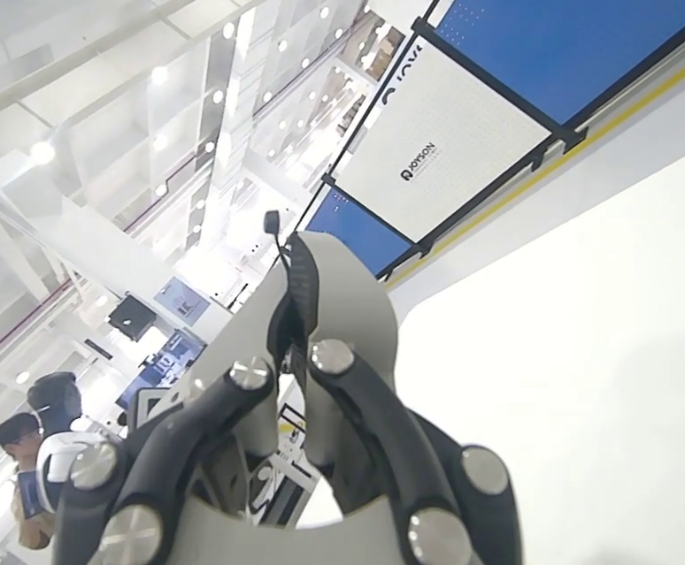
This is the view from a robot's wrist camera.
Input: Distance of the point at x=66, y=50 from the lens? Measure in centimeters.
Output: 449.6 cm.
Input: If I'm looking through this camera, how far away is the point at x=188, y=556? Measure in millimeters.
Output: About 66 mm from the camera.
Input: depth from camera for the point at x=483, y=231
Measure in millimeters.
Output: Looks like 2788 mm.
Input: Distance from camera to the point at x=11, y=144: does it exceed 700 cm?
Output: No
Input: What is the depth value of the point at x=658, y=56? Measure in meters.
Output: It's 2.085 m away.
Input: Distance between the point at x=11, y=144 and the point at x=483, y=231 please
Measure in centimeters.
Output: I'd say 525.6 cm.
